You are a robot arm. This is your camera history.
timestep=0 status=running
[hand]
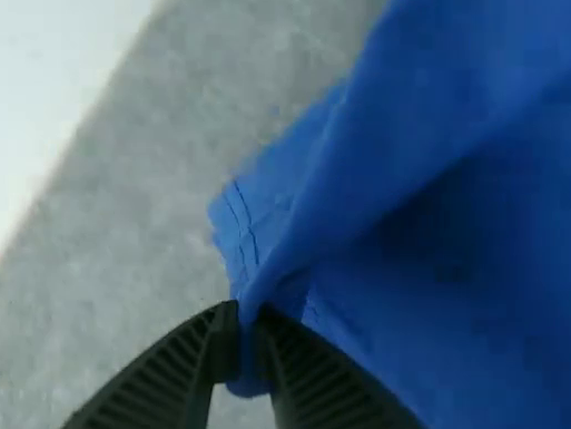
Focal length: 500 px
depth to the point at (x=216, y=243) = 0.23 m
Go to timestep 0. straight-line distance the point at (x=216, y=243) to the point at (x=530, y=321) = 0.13 m
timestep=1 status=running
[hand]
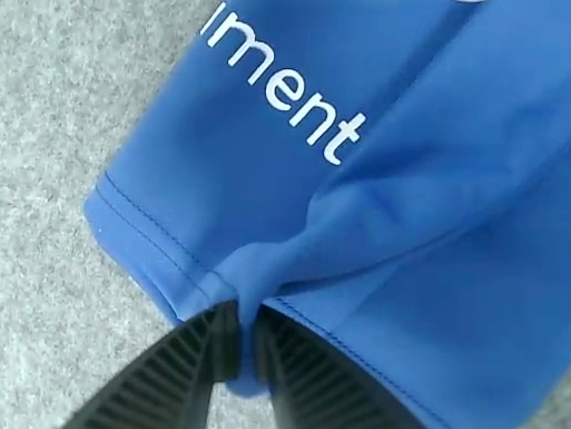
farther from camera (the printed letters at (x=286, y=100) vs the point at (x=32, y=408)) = the point at (x=32, y=408)
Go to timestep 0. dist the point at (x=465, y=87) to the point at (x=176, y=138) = 0.14 m
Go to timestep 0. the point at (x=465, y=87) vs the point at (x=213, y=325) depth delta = 0.04 m
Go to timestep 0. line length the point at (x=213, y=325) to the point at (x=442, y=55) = 0.10 m
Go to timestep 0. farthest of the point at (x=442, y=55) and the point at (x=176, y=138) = the point at (x=176, y=138)
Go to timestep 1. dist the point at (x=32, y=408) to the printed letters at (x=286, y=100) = 0.19 m
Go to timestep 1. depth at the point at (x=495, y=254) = 0.15 m
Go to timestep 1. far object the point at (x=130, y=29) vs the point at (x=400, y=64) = the point at (x=130, y=29)
